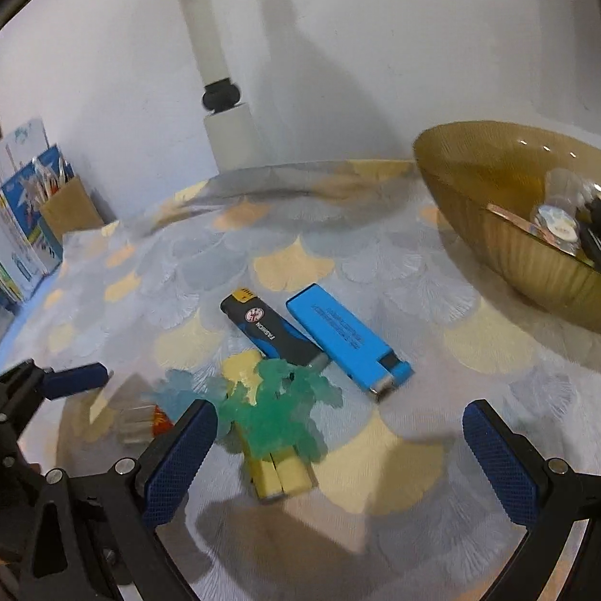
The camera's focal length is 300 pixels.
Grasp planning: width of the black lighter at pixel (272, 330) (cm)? 2.3 centimetres wide.
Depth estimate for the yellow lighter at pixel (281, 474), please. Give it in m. Depth: 0.108 metres.
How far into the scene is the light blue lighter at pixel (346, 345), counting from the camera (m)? It's 0.147 metres away.
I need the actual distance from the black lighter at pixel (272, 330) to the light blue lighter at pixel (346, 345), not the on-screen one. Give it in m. Roughly 0.045 metres.
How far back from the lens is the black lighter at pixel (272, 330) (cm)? I'd estimate 16.3 centimetres.
